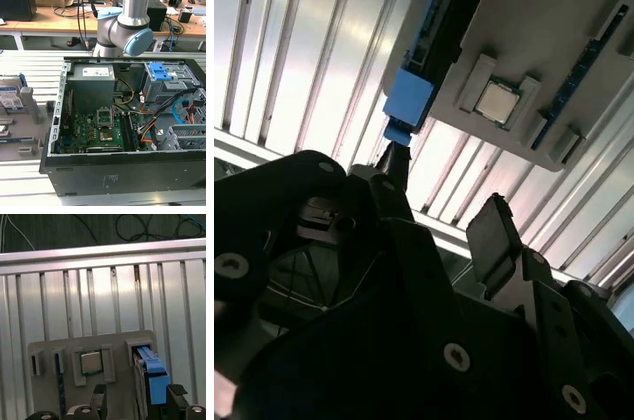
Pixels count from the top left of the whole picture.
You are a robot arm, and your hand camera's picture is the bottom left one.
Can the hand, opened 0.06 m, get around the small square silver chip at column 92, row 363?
Yes.

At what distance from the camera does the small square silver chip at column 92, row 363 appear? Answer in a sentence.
In camera coordinates, the small square silver chip at column 92, row 363 has a depth of 35.7 cm.

